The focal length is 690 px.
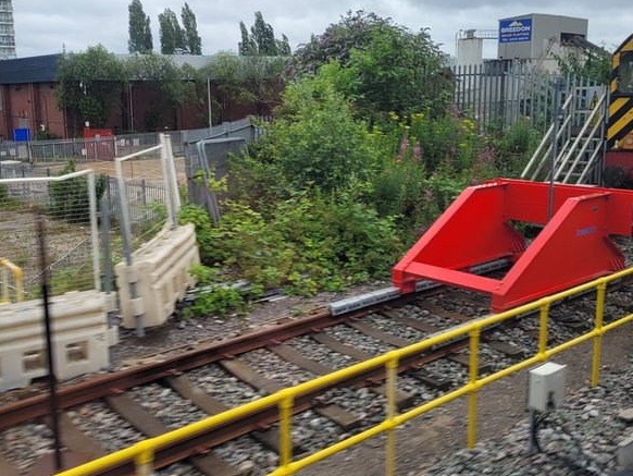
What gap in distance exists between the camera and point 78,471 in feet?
9.33

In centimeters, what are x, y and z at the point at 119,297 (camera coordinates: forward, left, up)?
(756, 219, -66)

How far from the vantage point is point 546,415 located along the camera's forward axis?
5.73 m

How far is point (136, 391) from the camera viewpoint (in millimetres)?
6044

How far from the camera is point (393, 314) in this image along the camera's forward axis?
8130 mm

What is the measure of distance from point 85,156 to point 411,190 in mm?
19912

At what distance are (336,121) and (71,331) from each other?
24.2ft

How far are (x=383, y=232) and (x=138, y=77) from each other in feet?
128

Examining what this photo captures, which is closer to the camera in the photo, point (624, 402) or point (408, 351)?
point (408, 351)

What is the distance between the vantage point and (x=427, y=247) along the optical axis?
8395 mm

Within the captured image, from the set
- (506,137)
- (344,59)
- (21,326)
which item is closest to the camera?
(21,326)

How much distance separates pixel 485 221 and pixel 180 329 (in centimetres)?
422

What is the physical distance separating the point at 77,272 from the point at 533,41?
47.6 m

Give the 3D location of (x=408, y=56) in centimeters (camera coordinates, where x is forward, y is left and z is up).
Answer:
(1680, -221, 439)

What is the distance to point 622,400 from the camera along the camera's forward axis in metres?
6.17

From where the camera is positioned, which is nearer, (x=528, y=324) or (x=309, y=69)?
(x=528, y=324)

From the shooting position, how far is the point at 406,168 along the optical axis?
12647 mm

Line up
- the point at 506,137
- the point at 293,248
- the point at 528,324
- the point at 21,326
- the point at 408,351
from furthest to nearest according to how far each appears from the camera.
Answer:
the point at 506,137
the point at 293,248
the point at 528,324
the point at 21,326
the point at 408,351

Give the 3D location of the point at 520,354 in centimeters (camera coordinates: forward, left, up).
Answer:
(715, -202, -116)

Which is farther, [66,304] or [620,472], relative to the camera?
[66,304]

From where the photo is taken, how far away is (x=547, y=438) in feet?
17.8

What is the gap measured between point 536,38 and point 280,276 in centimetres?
4544

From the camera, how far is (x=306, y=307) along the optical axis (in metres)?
8.46
